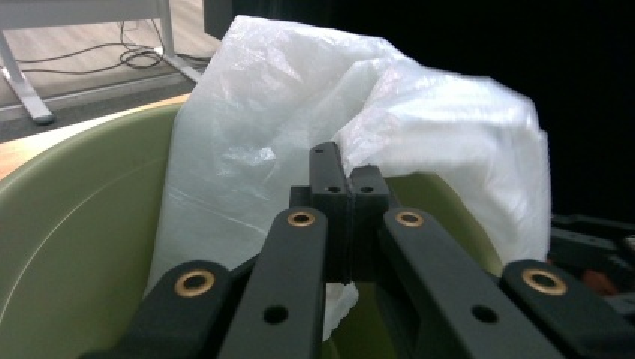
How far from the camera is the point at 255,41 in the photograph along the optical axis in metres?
0.172

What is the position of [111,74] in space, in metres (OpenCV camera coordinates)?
(-1.116, -0.573, 1.749)

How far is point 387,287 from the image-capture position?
0.259 ft

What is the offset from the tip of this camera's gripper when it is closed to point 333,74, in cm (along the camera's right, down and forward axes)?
(0.3, -4.8, 5.4)

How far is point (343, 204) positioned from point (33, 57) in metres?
2.345

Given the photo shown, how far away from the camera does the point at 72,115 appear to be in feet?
4.771

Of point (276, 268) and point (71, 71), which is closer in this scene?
point (276, 268)

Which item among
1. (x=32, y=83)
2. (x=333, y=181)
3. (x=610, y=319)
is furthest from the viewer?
(x=32, y=83)

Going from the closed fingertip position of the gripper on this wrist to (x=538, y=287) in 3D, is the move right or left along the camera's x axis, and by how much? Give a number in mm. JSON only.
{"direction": "right", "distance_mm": 34}

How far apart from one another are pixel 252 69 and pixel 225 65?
1.7 centimetres

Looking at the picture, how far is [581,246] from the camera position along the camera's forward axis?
20.6 centimetres

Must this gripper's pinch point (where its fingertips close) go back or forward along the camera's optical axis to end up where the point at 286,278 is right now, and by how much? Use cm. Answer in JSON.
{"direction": "back", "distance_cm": 5.0}

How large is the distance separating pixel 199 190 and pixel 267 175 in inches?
1.63

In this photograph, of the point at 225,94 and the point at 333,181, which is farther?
the point at 225,94

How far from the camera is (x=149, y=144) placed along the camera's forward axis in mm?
187

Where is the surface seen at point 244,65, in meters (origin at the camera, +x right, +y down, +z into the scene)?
(-0.038, -0.061, 0.171)

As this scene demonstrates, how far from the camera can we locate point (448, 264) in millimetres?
61

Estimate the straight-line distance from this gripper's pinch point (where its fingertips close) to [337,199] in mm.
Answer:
25

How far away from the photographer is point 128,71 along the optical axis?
1.805m

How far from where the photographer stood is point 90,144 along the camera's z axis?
16.0cm

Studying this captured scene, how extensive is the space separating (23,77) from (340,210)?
2.012 metres

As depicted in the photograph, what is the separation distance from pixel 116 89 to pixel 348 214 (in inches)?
76.72

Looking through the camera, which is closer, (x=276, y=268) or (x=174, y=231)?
(x=276, y=268)

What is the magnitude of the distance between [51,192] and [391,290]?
156 millimetres

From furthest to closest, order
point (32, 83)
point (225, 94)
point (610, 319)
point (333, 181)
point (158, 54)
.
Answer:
point (158, 54), point (32, 83), point (225, 94), point (333, 181), point (610, 319)

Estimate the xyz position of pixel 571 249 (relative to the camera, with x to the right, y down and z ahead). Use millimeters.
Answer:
(165, 45, 209)

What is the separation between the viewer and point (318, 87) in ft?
0.535
